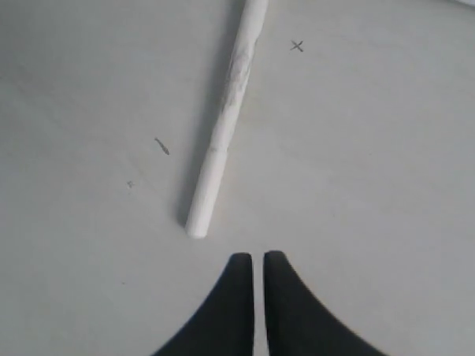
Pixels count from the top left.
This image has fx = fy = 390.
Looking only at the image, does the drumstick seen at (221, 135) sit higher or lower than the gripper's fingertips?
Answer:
higher
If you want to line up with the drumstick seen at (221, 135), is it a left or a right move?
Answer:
left
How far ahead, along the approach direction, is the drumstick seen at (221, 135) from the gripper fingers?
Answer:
141 mm
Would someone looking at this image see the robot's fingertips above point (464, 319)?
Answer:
yes
